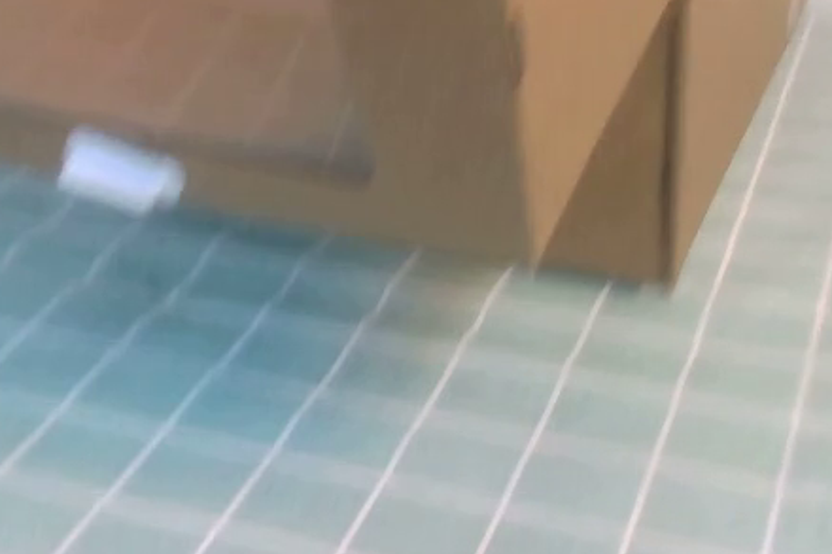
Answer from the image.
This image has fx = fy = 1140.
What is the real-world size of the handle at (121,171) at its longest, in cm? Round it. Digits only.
4
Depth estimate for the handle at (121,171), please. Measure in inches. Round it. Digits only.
13
